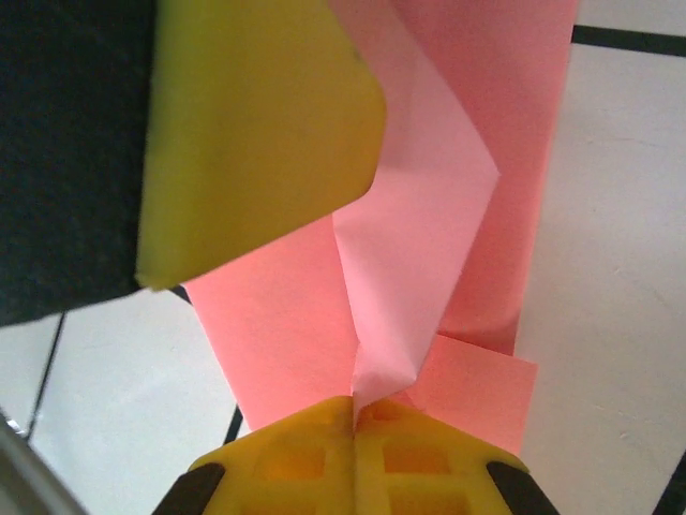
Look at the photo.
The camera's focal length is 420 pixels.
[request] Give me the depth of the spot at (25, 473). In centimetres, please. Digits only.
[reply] 18.6
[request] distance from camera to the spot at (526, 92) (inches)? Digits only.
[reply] 3.8
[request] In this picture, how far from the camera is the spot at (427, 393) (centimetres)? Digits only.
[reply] 10.1
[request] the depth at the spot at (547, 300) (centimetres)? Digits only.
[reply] 9.3
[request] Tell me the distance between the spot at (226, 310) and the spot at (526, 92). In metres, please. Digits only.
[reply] 0.103
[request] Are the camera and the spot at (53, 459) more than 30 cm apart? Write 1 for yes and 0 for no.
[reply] 0
